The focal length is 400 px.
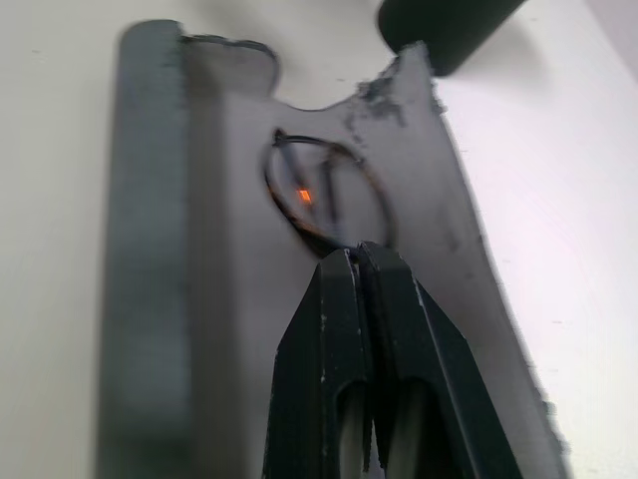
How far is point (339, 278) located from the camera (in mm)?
75

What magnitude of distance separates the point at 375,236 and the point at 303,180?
3.6 cm

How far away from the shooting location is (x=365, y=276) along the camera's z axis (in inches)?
3.06

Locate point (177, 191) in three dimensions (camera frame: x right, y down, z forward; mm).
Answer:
(-35, -12, 101)

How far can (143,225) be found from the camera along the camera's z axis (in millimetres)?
96

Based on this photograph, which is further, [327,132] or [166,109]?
[327,132]

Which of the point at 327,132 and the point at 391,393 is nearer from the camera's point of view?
the point at 391,393

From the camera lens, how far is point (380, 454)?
0.216 ft

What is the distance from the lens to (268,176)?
15.1 centimetres

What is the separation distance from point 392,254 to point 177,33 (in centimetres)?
10.1

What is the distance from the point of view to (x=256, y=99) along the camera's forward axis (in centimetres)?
16.1

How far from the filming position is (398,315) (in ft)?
0.211

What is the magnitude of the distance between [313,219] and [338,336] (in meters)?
0.087

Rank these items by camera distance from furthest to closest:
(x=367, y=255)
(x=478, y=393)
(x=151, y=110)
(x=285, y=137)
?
(x=285, y=137) > (x=151, y=110) > (x=367, y=255) > (x=478, y=393)

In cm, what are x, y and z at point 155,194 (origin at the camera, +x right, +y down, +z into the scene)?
(-4.1, -1.2, 10.0)

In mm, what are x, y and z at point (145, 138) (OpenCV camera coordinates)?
(-46, -27, 107)

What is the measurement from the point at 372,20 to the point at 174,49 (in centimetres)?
16.2

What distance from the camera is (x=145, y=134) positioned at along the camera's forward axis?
0.107m

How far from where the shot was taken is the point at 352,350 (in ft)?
0.198

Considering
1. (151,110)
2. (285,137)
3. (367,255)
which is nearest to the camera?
(367,255)

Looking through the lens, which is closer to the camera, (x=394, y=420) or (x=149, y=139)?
(x=394, y=420)

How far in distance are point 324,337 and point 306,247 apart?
8.2 centimetres
